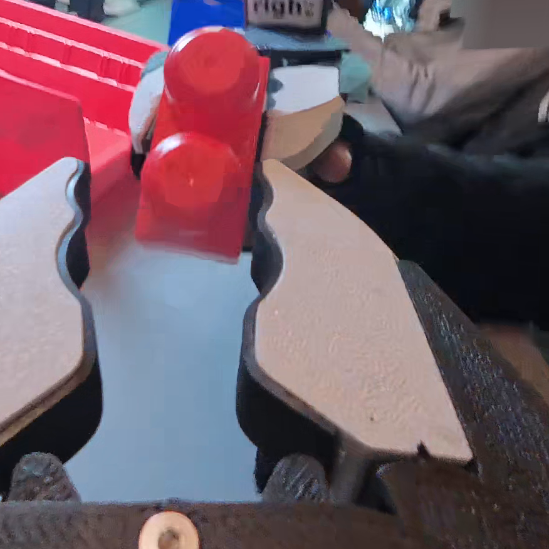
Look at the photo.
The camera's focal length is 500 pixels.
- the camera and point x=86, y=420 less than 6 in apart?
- yes
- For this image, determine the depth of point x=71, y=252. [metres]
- about 0.091 m
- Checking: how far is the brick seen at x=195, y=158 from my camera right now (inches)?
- about 4.9 in
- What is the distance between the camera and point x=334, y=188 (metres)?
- about 0.347 m
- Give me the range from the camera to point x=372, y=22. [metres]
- about 3.571 m
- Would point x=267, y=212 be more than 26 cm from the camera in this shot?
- no
